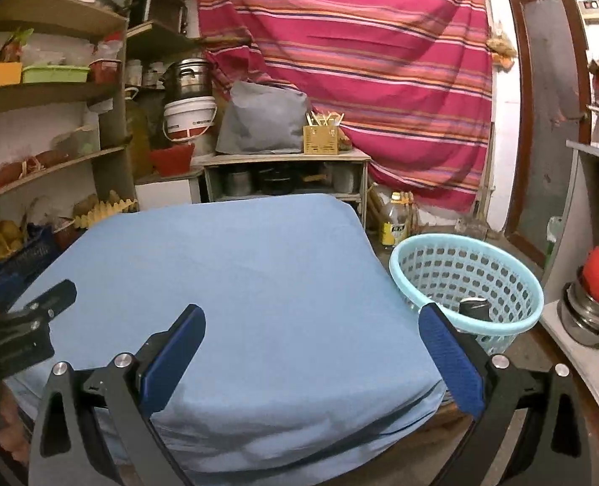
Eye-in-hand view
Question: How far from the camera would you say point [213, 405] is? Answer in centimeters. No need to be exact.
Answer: 19 cm.

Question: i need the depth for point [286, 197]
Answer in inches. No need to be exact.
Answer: 27 in.

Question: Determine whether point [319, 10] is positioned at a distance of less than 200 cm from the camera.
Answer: Yes.

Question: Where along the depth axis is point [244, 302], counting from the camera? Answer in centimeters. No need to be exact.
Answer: 32 cm.

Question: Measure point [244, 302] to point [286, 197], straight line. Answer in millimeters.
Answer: 421 mm.

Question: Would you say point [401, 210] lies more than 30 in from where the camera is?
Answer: Yes.

